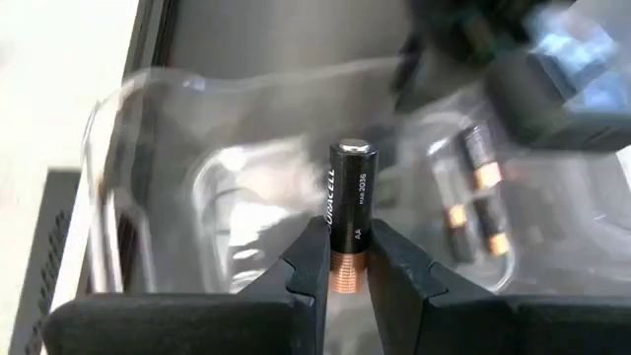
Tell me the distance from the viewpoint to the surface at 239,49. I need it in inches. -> 10.5in
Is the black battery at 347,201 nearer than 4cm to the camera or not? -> Nope
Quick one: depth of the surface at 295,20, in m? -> 0.276m
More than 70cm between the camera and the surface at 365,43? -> Nope
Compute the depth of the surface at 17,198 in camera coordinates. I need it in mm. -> 494mm
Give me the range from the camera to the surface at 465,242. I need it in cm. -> 24.5cm
